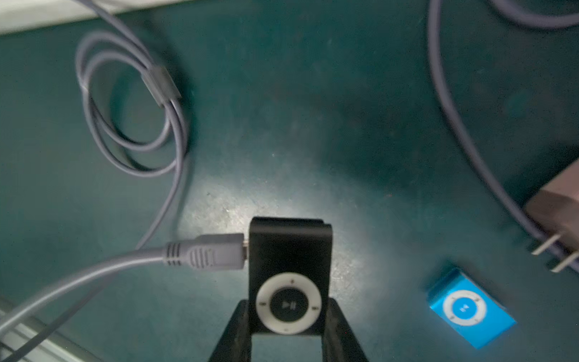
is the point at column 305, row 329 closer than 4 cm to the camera no
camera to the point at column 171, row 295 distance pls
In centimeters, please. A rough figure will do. 21 cm
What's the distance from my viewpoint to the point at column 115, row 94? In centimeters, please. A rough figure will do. 19 cm
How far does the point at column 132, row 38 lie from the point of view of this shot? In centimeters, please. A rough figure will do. 16 cm
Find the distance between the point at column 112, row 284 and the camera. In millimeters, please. 227 mm
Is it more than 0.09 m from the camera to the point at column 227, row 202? yes
